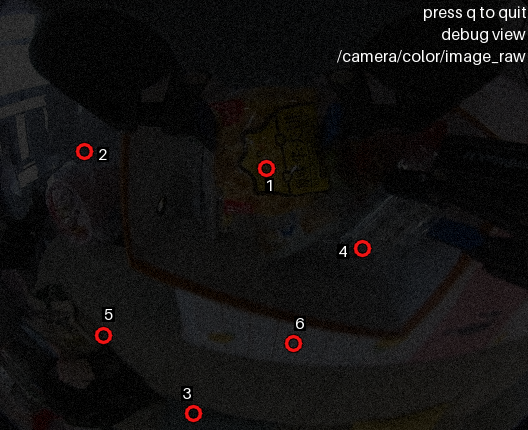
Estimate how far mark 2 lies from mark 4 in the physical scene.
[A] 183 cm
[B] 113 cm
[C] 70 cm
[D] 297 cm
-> [B] 113 cm
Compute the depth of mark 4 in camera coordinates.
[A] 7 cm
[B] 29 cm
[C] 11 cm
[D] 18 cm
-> [D] 18 cm
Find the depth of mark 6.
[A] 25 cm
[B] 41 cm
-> [B] 41 cm
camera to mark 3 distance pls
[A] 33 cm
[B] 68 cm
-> [B] 68 cm
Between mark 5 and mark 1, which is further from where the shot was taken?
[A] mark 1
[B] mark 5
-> [B] mark 5
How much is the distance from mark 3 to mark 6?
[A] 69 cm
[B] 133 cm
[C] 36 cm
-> [A] 69 cm
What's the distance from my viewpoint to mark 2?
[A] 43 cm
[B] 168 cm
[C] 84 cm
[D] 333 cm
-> [C] 84 cm
